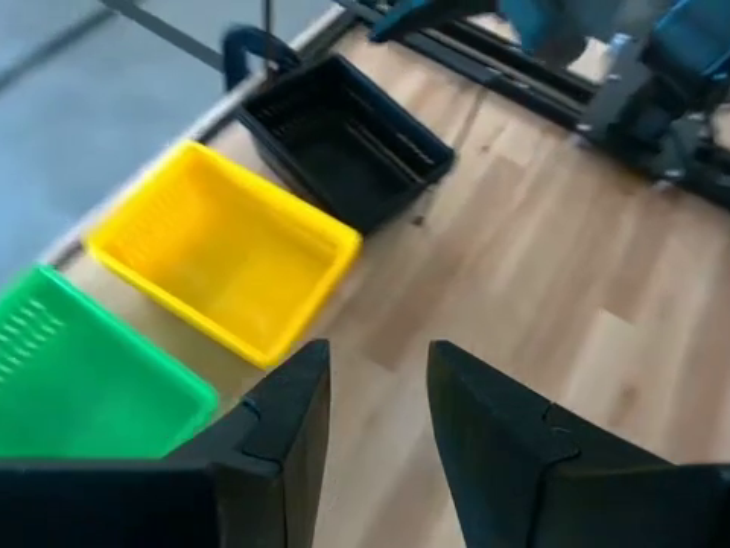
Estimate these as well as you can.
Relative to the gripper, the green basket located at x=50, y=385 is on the left.
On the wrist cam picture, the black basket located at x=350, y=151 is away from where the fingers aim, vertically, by 9mm up.
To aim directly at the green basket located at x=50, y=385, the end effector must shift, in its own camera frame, down.
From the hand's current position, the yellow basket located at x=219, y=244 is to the left.
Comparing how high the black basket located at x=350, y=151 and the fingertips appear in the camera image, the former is higher.
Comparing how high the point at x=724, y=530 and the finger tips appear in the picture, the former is lower.
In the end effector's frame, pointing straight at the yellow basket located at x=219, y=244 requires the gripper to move down.
